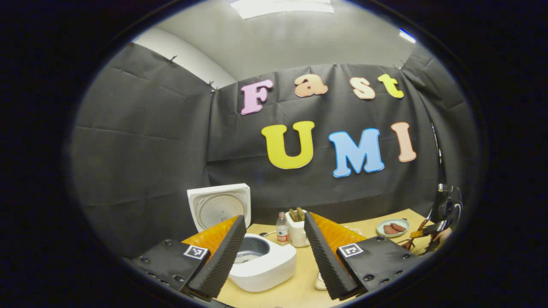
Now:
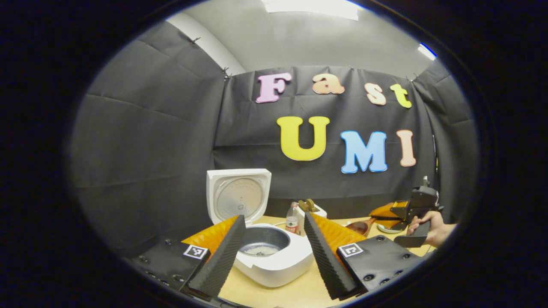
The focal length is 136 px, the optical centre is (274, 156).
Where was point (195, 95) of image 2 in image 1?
[182, 115]
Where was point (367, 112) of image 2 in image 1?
[355, 109]
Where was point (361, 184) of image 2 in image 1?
[356, 186]
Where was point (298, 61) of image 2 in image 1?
[285, 65]
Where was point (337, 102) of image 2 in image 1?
[322, 103]
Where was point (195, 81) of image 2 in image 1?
[179, 101]
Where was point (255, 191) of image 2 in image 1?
[236, 205]
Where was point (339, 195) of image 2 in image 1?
[334, 201]
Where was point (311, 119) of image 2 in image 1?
[295, 126]
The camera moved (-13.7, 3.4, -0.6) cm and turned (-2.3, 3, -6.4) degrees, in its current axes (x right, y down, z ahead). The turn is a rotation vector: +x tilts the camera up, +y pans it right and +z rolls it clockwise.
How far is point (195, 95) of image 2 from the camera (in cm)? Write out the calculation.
In image 1: (182, 115)
Lens distortion: too large to triangulate
Depth by eye ≈ 83.3 cm
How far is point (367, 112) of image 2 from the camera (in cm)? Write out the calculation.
In image 1: (355, 109)
Lens distortion: too large to triangulate
Depth by eye ≈ 84.3 cm
